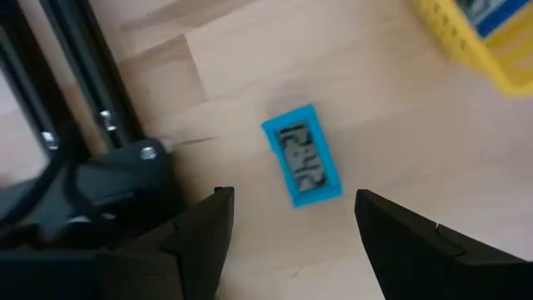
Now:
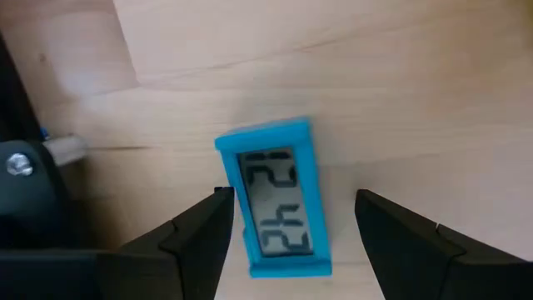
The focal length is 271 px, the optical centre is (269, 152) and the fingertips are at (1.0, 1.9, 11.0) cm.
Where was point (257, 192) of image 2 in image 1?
[290, 152]
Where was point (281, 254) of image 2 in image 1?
[310, 189]
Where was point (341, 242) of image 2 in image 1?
[346, 172]
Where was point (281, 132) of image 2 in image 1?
[298, 113]
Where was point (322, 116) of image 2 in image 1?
[321, 101]
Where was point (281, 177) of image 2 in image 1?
[303, 140]
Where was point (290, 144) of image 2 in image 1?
[305, 120]
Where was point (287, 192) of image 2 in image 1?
[308, 148]
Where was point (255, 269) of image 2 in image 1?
[296, 201]
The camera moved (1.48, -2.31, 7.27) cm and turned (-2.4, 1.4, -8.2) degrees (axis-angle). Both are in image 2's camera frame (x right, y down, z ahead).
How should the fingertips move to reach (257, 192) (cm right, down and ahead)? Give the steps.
Same point in image 1: (290, 152)
Lens distortion: small
Corrected for the turn = (290, 152) rotated by (2.4, -1.4, 8.2) degrees = (284, 143)
Disparity in y = 143 − 192 = -49 px
Pixels from centre = 143 − 152 = -9 px
Depth = (focal length × move down − pixels from centre × move ahead) / disparity = (271 × (-2.31) − (-9) × 7.27) / (-49) = (-626.01 − (-65.43)) / (-49) = -560.58 / (-49) = 11.4 cm
Right of the camera = (x − centre x) × depth / focal length = (257 − 269) × 11.4 / 271 = -0.5 cm
Down from the camera = (y − centre y) × depth / focal length = (192 − 152) × 11.4 / 271 = 1.7 cm
From the fingertips = (right, down, depth) − fingertips = (-0.5, 1.7, 11.4) − (1.0, 1.9, 11.0) = (-1.5, -0.2, 0.4) cm
Between the fingers? yes
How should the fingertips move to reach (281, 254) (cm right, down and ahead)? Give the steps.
Same point in image 1: (310, 189)
Lens distortion: small
Corrected for the turn = (310, 189) rotated by (2.4, -1.4, 8.2) degrees = (298, 182)
Disparity in y = 182 − 254 = -72 px
Pixels from centre = 182 − 152 = 30 px
Depth = (focal length × move down − pixels from centre × move ahead) / disparity = (271 × (-2.31) − 30 × 7.27) / (-72) = (-626.01 − 218.1) / (-72) = -844.11 / (-72) = 11.7 cm
Right of the camera = (x − centre x) × depth / focal length = (281 − 269) × 11.7 / 271 = 0.5 cm
Down from the camera = (y − centre y) × depth / focal length = (254 − 152) × 11.7 / 271 = 4.4 cm
From the fingertips = (right, down, depth) − fingertips = (0.5, 4.4, 11.7) − (1.0, 1.9, 11.0) = (-0.5, 2.5, 0.7) cm
Between the fingers? no
